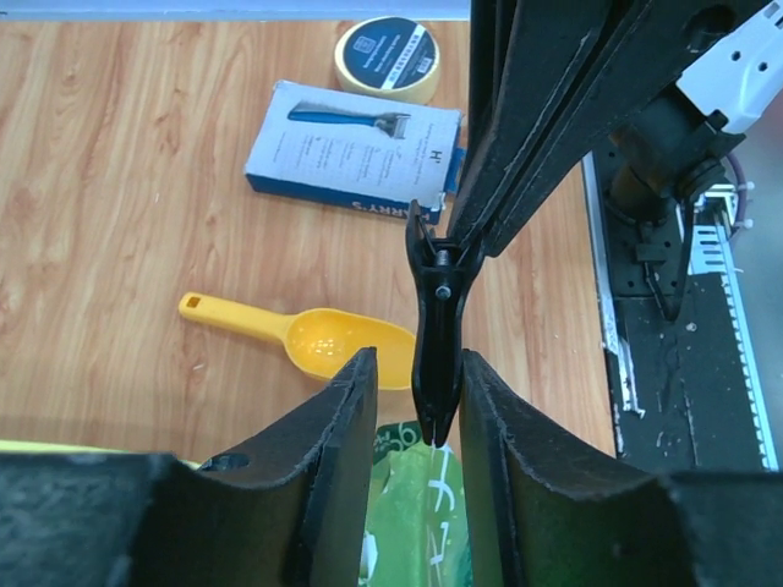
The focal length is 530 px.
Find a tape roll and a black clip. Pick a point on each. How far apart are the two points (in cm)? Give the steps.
Tape roll: at (384, 54), depth ≈ 53.9 cm
Black clip: at (443, 262), depth ≈ 14.6 cm
Offset across the image ≈ 24.4 cm
Depth offset = 53.9 − 14.6 = 39.3 cm
Straight-line distance = √(offset across the image² + depth offset²) = √(24.4² + 39.3²) = 46.3 cm
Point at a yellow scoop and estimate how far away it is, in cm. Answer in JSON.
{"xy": [323, 333], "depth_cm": 44.9}
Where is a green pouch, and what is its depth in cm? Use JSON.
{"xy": [417, 537], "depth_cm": 23.5}
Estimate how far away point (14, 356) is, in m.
0.470
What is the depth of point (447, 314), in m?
0.141
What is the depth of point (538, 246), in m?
0.507
